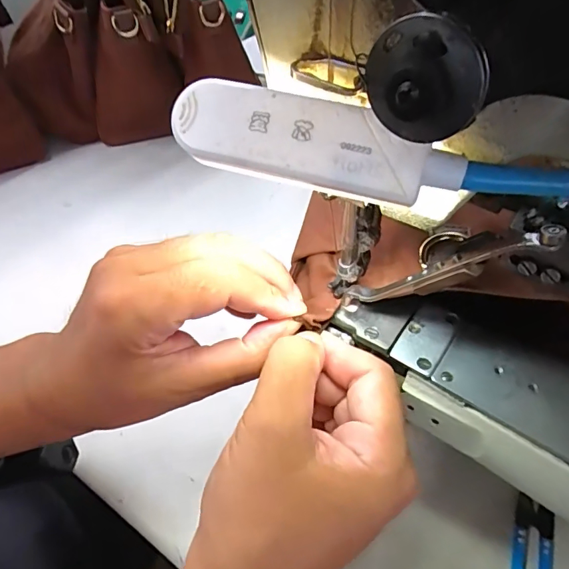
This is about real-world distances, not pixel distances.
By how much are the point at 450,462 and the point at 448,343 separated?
0.146m

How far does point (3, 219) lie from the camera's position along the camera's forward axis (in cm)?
51.6

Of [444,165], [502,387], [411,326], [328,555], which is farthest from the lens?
[411,326]

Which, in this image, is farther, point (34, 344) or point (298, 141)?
point (34, 344)

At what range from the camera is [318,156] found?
5.07 inches

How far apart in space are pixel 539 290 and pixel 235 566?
169 mm

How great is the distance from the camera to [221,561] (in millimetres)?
165

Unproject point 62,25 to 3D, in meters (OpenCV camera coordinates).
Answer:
(-0.248, -0.289, 0.517)

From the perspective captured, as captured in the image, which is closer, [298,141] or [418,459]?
[298,141]

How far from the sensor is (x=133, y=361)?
0.194m

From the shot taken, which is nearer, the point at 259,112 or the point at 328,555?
the point at 259,112

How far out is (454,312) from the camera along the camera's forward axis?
0.234 metres

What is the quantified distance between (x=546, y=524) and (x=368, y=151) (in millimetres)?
288

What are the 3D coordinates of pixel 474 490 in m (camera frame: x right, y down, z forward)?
(0.130, 0.141, 0.317)

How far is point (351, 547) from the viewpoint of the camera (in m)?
0.184

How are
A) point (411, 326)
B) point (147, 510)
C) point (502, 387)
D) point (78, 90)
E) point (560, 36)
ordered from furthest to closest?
1. point (78, 90)
2. point (147, 510)
3. point (411, 326)
4. point (502, 387)
5. point (560, 36)

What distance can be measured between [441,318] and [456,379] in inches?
1.33

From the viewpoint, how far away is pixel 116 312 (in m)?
0.182

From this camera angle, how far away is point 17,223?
51.3 cm

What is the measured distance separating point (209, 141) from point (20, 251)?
1.410ft

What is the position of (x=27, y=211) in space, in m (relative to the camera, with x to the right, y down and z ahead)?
(-0.291, -0.083, 0.525)

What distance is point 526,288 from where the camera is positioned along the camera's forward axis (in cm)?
21.0

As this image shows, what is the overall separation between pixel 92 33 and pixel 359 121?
0.531 metres
